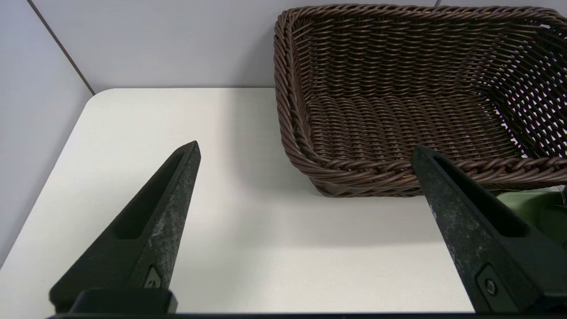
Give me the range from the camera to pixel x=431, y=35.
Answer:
0.297m
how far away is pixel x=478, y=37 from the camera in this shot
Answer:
0.303m
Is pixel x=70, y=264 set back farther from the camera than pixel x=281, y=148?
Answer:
nope
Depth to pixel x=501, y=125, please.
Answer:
0.323m
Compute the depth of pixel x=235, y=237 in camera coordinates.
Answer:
0.258m
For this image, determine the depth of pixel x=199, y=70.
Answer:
0.349m
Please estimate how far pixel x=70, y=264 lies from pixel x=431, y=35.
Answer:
0.407m
